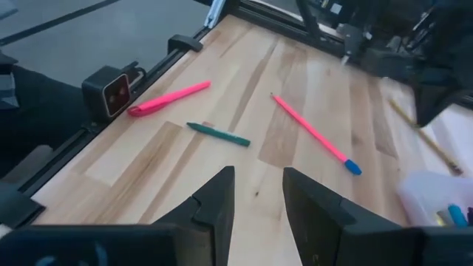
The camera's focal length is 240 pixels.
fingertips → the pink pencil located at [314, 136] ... 285 millimeters
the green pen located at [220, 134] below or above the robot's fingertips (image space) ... Above
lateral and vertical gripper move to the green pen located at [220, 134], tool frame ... Left: 32 millimeters, down: 58 millimeters
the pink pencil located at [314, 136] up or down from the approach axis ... Down
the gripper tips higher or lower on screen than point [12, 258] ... Higher
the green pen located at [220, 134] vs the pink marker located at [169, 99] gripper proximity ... The green pen
